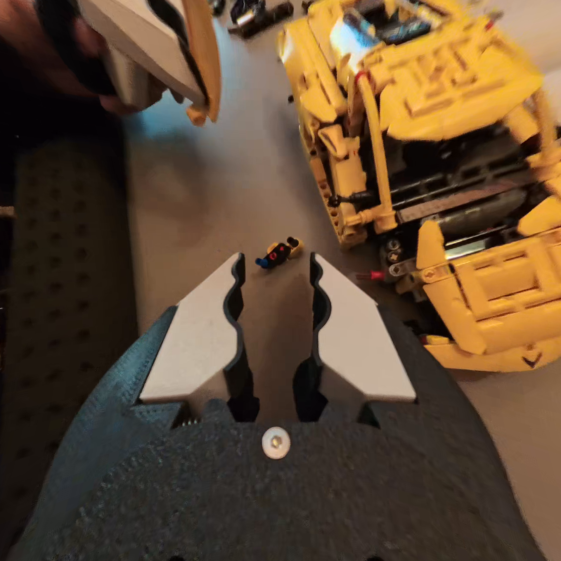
The photo places the spot at pixel (x=132, y=127) at a depth of 23.3 centimetres.
The spot at pixel (x=270, y=22) is at a depth of 23.1 centimetres.
Behind the spot at pixel (x=505, y=128), at a greater camera distance, sits the spot at pixel (x=188, y=197), by 7.2 centimetres.
From where the picture was taken, the spot at pixel (x=52, y=38) is about 12.7 centimetres away.
The distance separating the spot at pixel (x=132, y=127) and the spot at pixel (x=147, y=325) is roughly 19.8 centimetres.
From the viewpoint of this photo, the spot at pixel (x=459, y=28) is 11.9 centimetres away.
Looking through the camera, the spot at pixel (x=147, y=325) is about 18.1 centimetres away.
Measured in 3D, the distance from the spot at pixel (x=270, y=22) to the spot at pixel (x=52, y=38) is 19.6 centimetres.
